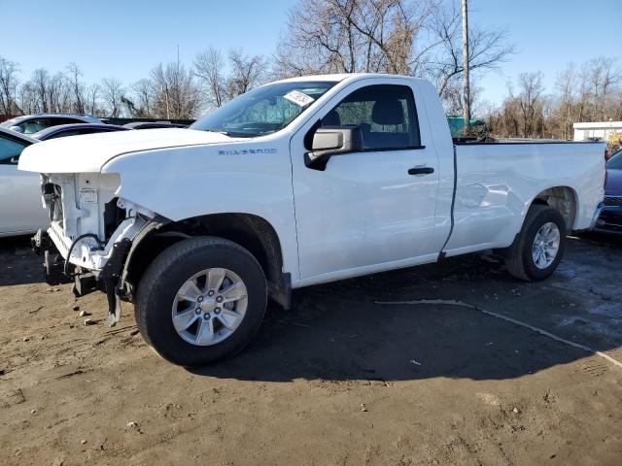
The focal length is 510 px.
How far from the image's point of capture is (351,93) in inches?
159

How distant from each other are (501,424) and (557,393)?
23.9 inches

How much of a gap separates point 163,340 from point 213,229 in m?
0.87

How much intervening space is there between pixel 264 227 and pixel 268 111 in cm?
107

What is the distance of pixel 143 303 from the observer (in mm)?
3168

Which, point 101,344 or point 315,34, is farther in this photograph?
point 315,34

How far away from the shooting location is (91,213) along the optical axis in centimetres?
348

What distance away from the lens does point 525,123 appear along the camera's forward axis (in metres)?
51.3

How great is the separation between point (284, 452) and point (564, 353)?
2393 mm

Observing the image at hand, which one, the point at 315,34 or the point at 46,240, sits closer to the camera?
the point at 46,240

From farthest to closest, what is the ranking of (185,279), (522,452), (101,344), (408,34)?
(408,34) → (101,344) → (185,279) → (522,452)

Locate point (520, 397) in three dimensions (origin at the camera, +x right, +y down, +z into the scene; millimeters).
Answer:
(1320, 1038, 3234)

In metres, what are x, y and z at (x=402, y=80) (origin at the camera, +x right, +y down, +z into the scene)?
(0.79, -1.32, 4.42)

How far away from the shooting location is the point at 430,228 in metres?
4.45

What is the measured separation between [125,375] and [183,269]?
0.85 meters

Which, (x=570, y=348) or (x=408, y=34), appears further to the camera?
(x=408, y=34)

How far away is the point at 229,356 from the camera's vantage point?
3562 millimetres

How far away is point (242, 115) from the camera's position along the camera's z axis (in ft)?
14.2

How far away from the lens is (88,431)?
2.78 m

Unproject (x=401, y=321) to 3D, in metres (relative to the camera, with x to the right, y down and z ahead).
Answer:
(0.77, 0.76, 4.36)

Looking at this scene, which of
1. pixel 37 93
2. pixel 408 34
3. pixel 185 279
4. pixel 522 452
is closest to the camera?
pixel 522 452

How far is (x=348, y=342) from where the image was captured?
394 centimetres

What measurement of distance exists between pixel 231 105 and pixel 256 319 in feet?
6.98
